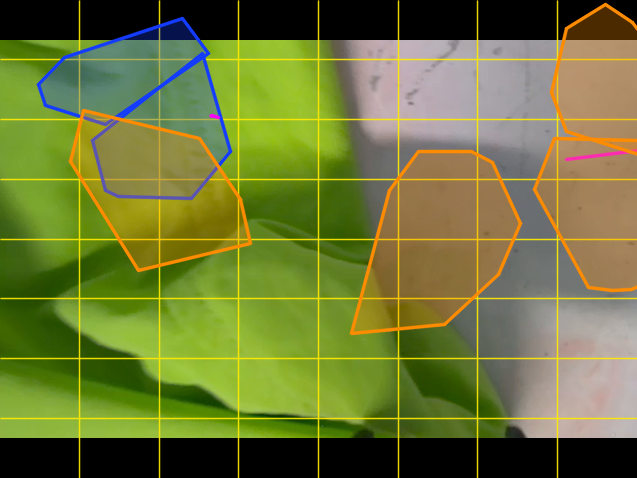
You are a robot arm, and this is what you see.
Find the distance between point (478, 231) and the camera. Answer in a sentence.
The camera is separated from point (478, 231) by 13.8cm.
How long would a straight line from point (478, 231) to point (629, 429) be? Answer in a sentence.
The real-world distance between point (478, 231) and point (629, 429) is approximately 8.4cm.
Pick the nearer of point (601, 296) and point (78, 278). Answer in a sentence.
Of point (601, 296) and point (78, 278), the camera is closer to point (601, 296).
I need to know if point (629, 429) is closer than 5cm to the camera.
No
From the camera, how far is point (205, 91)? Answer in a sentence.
Seen from the camera, point (205, 91) lies at a depth of 15.9cm.
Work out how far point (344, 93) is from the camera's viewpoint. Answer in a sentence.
The estimated depth of point (344, 93) from the camera is 14.9cm.
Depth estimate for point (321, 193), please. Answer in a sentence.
Point (321, 193) sits 15.1cm from the camera.
